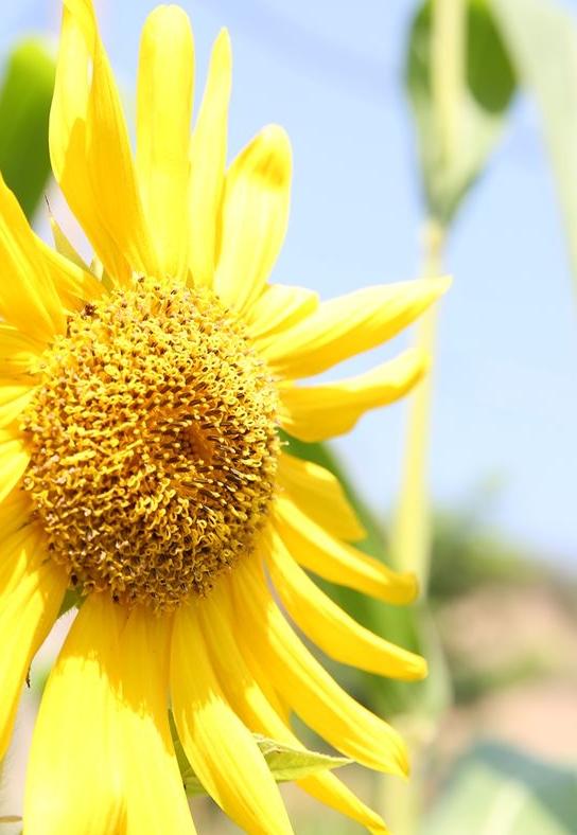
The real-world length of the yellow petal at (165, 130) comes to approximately 2.8 in.
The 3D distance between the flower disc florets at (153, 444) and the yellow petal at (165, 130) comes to 3.3 in.
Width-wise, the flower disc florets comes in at 3.3 in.
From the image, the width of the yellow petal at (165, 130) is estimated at 0.5 in.
